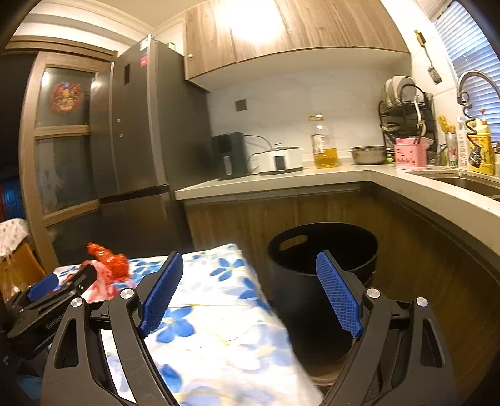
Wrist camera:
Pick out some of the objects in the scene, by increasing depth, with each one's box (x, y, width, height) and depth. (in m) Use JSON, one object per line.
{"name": "black trash can", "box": [268, 222, 110, 163], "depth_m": 0.286}
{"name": "red plastic bag", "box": [87, 242, 42, 43], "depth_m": 0.363}
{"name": "gray refrigerator", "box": [90, 36, 126, 222], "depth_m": 0.839}
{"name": "metal pot", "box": [351, 146, 36, 19], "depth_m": 0.951}
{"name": "white toaster", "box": [256, 147, 47, 28], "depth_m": 1.055}
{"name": "cooking oil bottle", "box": [308, 114, 32, 54], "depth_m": 1.065}
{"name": "black air fryer", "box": [212, 132, 38, 48], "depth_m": 1.208}

